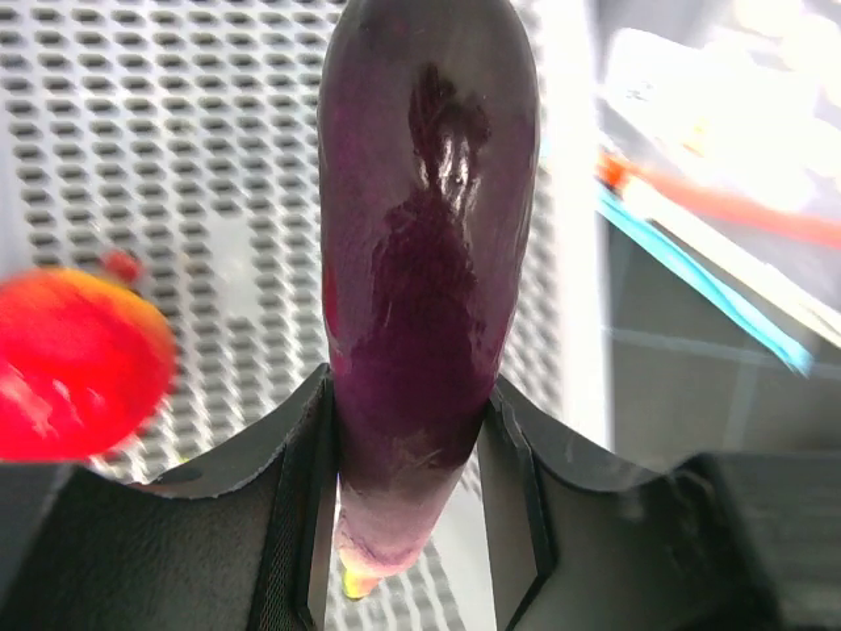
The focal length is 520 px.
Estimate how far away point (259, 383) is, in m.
0.255
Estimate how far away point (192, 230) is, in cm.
24.2
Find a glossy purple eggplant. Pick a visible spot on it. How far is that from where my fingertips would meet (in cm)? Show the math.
Where the fingertips would meet: at (410, 381), depth ≈ 14.9 cm
Glossy purple eggplant: at (430, 111), depth ≈ 8.1 cm
Ahead = object depth - fingertip depth = 8.1 - 14.9 = -6.8 cm
Right of the fingertips ≈ 0.5 cm
Down from the fingertips ≈ -5.1 cm
Straight-line distance = √(ahead² + right² + down²) = √((-6.8)² + 0.5² + (-5.1)²) = 8.5 cm
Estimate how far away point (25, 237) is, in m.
0.225
